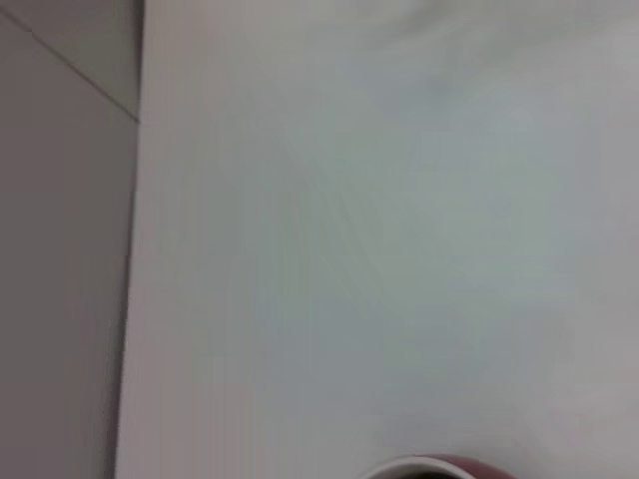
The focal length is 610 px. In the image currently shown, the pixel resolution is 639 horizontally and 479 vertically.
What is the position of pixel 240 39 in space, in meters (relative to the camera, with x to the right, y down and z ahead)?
(-0.063, -0.177, 0.534)

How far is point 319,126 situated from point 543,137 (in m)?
0.16

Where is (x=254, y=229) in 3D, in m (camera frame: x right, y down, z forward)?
(-0.042, -0.009, 0.438)

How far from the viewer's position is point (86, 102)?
1.676 feet

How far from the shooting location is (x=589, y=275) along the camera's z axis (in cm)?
30.9

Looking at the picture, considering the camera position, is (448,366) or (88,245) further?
(88,245)

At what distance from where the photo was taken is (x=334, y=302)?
1.240 feet

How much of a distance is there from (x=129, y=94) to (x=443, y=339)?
38.7 cm

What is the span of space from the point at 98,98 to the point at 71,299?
0.621ft

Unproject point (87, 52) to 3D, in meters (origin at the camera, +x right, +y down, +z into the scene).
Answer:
(-0.196, -0.165, 0.534)

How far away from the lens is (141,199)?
51.5cm

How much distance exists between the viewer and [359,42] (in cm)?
46.0

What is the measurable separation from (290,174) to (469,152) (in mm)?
131

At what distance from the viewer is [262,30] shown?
524 mm

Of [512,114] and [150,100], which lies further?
[150,100]

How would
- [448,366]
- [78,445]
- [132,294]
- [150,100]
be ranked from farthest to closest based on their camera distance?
1. [150,100]
2. [132,294]
3. [78,445]
4. [448,366]

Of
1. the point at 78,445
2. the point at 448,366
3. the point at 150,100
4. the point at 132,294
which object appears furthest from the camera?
the point at 150,100

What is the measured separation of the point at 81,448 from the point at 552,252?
1.057 ft

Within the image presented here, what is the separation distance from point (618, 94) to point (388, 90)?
0.15m

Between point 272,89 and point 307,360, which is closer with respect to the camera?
point 307,360

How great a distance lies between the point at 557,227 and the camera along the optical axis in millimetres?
327

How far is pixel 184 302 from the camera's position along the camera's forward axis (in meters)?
0.44

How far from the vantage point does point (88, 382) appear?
16.93 inches
